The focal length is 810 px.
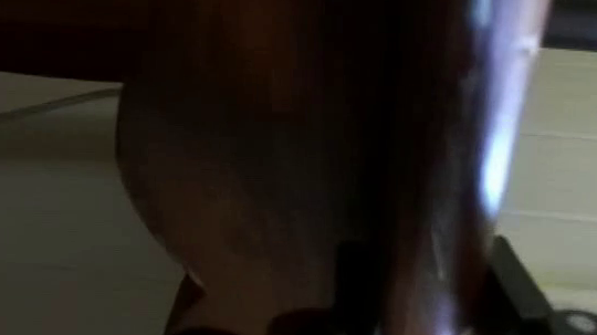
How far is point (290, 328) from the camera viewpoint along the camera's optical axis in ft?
0.43

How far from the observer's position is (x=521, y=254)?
18.90 inches

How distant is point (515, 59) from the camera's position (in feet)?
0.38

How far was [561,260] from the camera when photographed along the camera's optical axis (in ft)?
1.56

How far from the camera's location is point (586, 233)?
19.15 inches

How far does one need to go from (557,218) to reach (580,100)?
0.386 ft

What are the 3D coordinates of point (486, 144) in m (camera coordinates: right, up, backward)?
(0.028, 0.003, -0.123)

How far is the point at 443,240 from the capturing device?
0.13 metres

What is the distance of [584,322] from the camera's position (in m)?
0.13

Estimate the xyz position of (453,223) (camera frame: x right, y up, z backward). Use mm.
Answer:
(25, -9, -131)

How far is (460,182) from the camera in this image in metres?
0.13

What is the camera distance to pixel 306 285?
17.3 centimetres

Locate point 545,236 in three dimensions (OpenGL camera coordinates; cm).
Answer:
(14.7, -4.1, -48.7)
